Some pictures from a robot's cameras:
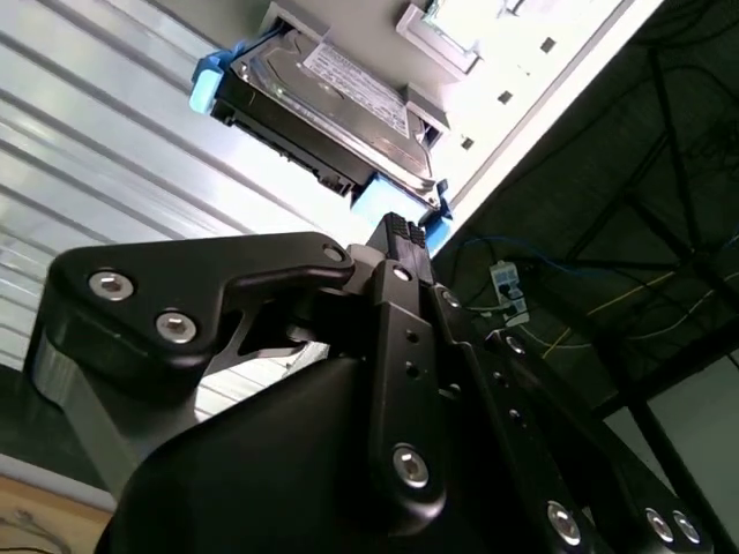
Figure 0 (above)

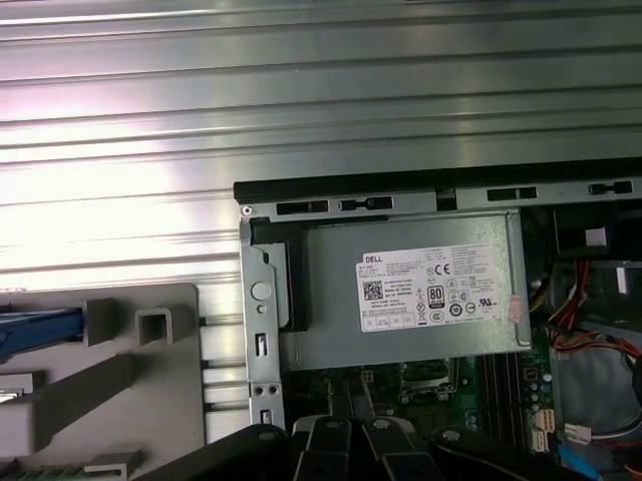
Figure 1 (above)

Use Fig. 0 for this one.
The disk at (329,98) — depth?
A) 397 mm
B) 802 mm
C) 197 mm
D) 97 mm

C

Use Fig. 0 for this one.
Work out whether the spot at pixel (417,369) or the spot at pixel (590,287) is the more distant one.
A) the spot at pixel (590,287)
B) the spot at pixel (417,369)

A

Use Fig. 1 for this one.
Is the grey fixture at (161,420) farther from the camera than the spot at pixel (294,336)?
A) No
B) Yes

B

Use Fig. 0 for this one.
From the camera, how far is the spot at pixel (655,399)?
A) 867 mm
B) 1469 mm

B

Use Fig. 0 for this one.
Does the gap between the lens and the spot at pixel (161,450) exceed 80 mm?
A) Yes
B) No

B

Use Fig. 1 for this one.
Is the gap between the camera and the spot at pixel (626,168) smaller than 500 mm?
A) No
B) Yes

B

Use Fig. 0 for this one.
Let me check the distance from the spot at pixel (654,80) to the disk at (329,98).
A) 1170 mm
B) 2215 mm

A

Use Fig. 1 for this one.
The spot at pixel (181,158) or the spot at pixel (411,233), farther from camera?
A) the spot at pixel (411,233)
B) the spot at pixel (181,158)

B

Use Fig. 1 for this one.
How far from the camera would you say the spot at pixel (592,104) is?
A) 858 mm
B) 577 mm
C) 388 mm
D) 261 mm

C

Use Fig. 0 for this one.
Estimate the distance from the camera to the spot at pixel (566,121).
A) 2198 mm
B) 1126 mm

B

